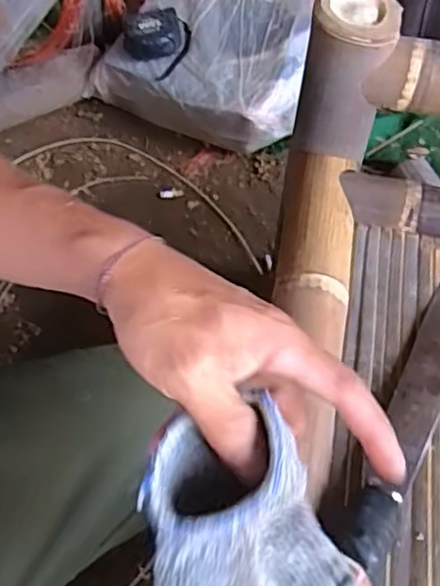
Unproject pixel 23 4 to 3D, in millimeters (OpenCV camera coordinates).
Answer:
(-248, -370, 831)

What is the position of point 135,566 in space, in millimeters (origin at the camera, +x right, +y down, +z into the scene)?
(-87, 289, 749)

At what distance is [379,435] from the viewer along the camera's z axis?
0.993 ft

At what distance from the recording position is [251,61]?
96.4 cm

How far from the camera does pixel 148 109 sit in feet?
3.36

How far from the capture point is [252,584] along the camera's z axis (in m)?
0.32

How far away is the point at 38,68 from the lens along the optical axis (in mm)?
977

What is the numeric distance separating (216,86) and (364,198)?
1.411 ft

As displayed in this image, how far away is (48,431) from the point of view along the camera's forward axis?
503mm

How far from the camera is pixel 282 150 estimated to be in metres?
1.02

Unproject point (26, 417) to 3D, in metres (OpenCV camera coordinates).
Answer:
(-0.139, 0.088, 0.507)

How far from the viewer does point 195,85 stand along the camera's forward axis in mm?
946

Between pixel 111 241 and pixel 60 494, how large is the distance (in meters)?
0.24

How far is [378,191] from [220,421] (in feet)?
1.18

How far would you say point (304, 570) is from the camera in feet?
1.14

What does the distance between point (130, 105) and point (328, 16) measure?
59.3cm
